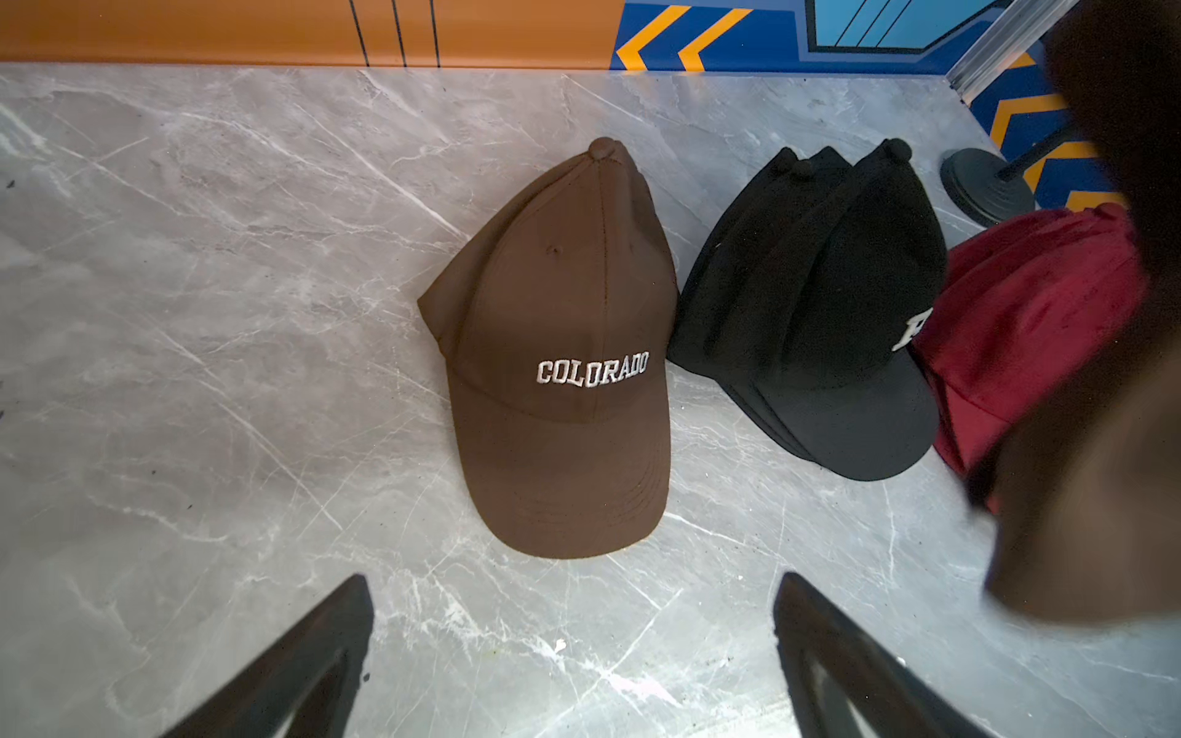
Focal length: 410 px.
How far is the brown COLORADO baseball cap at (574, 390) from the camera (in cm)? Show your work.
Real span ~ 22.5 cm
Edges: (521, 192), (617, 548)
Apparent span = sqrt((617 - 521)**2 + (548 - 192)**2) = 369 px
Depth = focal length * real span / apparent span = 410 * 22.5 / 369 = 25.0 cm
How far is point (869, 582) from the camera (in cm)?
31.6
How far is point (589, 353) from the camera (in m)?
0.240
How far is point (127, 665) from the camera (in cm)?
22.6
